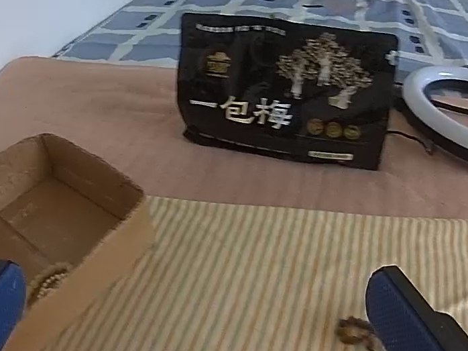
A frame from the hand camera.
How must the black pouch located at x=268, y=86 translate in the camera frame (left/right, up/down, forward/back) to arrive where the cardboard box located at x=41, y=205 is? (in cm) Roughly is fine.
=> left: 24 cm; down: 12 cm; back: 2 cm
Is a gripper opening of 6 cm too small to fit around the black pouch?
=> yes
